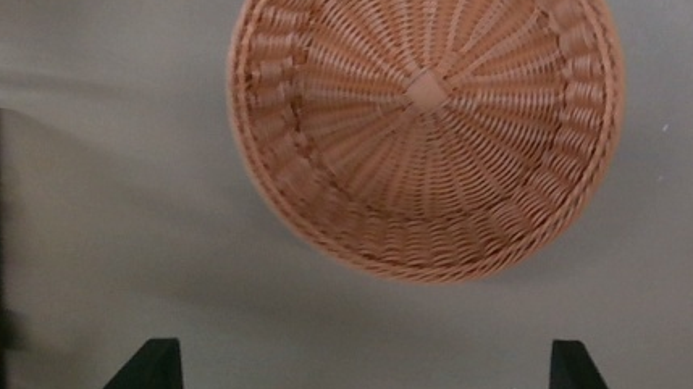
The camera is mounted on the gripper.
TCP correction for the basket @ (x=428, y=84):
2.3 cm to the right; 4.6 cm up
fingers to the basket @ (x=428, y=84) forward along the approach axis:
35.5 cm
